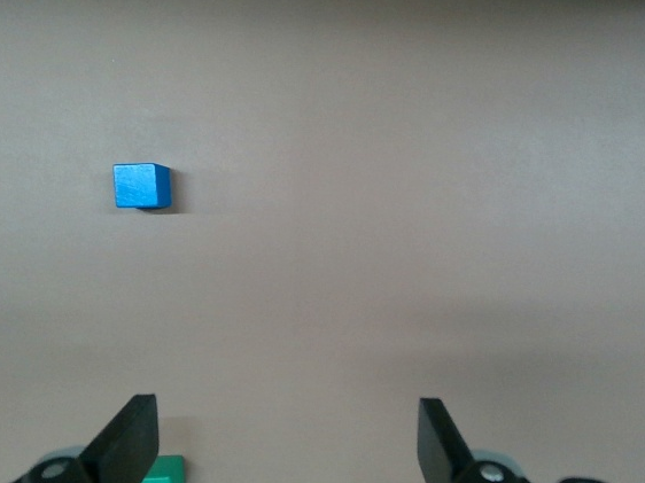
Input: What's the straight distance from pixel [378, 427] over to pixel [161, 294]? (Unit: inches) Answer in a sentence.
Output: A straight line from pixel [378, 427] to pixel [161, 294] would be 13 inches long.
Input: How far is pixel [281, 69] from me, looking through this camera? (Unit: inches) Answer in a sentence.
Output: Pixel [281, 69] has a depth from the camera of 21 inches.
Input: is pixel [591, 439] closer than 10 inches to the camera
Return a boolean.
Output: false
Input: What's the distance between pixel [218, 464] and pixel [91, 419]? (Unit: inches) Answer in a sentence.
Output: In the real scene, pixel [218, 464] and pixel [91, 419] are separated by 7 inches, point to point.
